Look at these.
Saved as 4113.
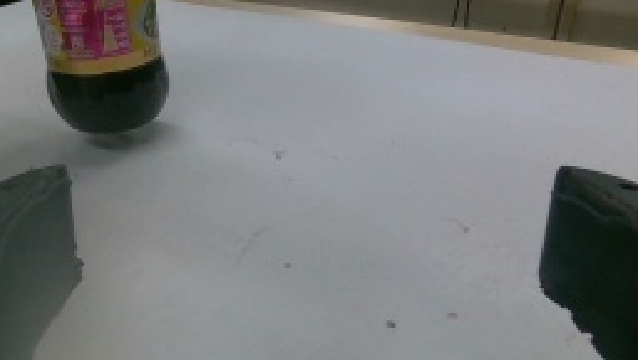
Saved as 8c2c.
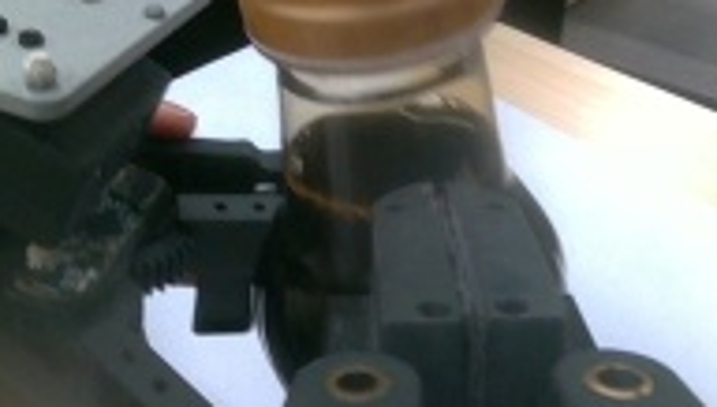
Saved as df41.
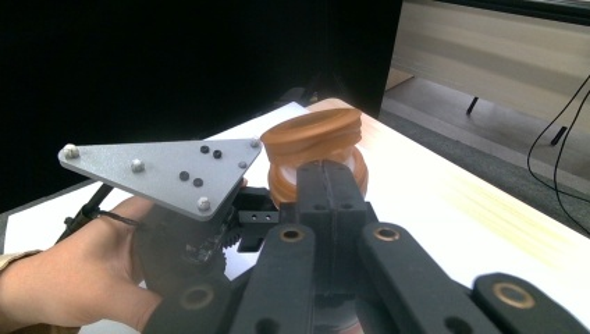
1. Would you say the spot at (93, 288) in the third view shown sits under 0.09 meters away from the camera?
nope
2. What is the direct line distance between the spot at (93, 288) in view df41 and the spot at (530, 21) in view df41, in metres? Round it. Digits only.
1.49
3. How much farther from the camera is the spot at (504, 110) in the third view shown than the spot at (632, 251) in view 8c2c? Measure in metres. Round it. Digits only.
1.36
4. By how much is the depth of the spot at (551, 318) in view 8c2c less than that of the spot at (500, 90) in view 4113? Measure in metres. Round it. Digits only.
0.28
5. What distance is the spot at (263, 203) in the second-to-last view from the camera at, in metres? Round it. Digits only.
0.21
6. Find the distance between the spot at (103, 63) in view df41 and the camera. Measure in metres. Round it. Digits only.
0.93
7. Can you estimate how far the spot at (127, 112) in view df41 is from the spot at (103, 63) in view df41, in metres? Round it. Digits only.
0.18
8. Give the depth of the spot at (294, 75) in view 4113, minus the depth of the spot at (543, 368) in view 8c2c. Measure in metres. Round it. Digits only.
0.30
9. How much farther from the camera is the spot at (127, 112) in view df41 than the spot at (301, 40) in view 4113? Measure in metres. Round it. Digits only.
0.60
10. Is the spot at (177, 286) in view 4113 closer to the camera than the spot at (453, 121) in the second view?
nope
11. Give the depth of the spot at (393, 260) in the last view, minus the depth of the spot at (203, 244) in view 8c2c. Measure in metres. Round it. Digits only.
-0.14
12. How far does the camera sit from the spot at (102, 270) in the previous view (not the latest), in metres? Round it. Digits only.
0.18
